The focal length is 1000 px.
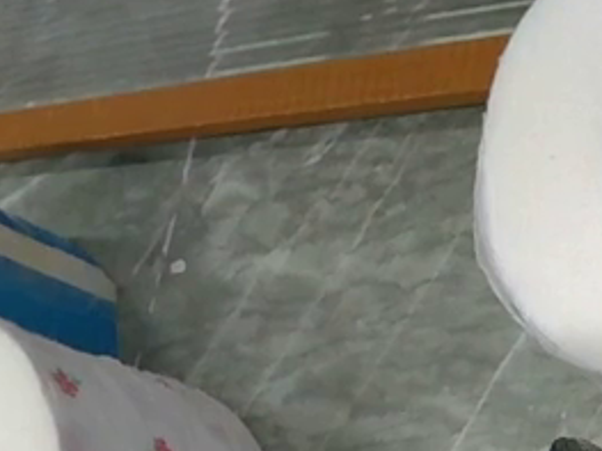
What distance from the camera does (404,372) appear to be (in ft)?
1.109

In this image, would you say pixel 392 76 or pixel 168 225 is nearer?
pixel 392 76

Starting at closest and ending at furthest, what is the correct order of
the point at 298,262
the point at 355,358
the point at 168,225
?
the point at 355,358 < the point at 298,262 < the point at 168,225

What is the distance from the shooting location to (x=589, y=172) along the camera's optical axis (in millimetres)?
206

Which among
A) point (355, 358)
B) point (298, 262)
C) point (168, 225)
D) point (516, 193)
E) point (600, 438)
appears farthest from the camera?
point (168, 225)

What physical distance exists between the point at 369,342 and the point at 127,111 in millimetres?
145

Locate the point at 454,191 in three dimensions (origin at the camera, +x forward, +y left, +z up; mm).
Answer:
(352, -54, 11)

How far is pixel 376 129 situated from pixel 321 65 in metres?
0.031

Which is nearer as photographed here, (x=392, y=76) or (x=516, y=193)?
(x=516, y=193)

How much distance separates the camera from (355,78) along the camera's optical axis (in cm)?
36.3

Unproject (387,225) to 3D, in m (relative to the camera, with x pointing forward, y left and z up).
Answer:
(0.361, -0.031, -0.001)

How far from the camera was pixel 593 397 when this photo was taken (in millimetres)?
304

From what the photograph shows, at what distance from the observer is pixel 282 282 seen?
1.228 ft

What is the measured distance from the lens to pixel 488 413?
0.318 metres

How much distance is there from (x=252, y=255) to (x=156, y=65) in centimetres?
10.9

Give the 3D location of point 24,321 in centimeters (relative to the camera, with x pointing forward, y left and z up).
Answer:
(35.1, 9.8, -3.4)

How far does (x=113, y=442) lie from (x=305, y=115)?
0.504 ft

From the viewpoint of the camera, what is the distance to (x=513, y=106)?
0.716 ft

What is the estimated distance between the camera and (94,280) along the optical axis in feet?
1.315

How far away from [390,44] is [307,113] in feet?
0.138

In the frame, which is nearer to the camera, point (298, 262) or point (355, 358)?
point (355, 358)

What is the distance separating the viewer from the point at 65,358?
28.6 cm

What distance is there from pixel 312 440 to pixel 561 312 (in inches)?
6.55
